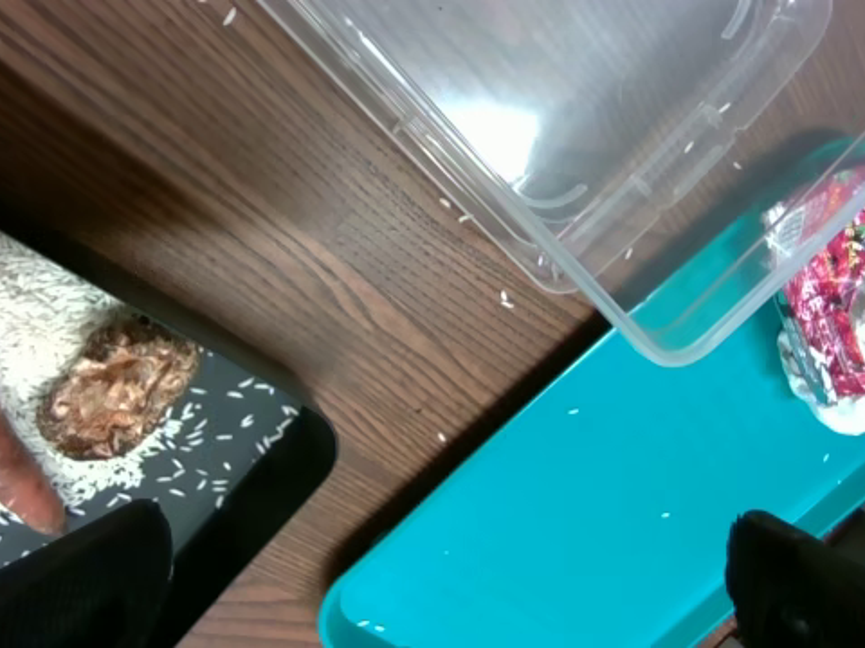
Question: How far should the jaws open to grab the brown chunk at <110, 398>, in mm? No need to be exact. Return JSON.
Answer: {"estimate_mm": 36}

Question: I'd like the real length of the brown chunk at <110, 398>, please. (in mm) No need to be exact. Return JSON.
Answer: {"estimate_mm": 64}

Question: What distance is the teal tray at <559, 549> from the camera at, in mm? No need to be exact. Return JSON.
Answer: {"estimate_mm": 376}

